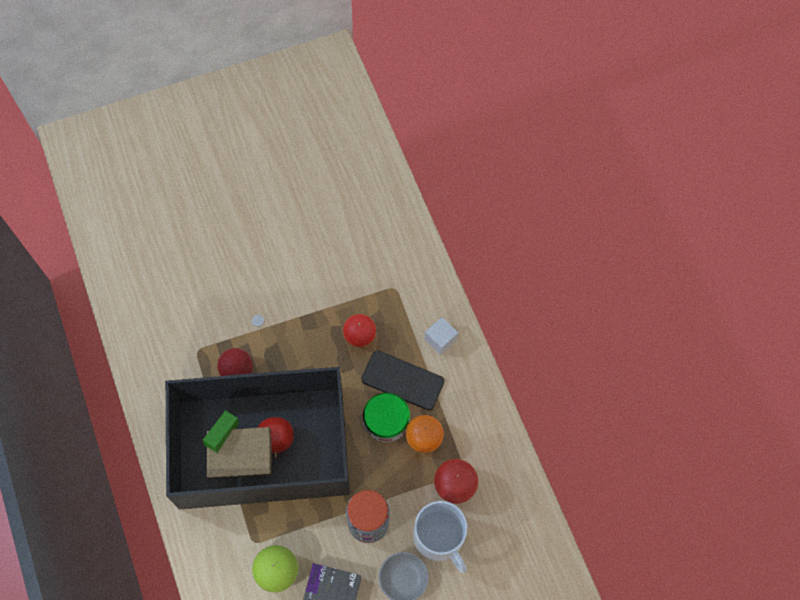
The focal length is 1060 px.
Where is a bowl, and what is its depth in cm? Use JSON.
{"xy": [403, 576], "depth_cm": 181.9}
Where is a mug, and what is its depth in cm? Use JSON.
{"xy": [441, 533], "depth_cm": 184.7}
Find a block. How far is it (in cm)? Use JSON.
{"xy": [441, 335], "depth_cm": 193.9}
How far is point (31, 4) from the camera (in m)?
1.825
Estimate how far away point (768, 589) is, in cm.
250.5
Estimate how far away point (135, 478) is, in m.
2.578
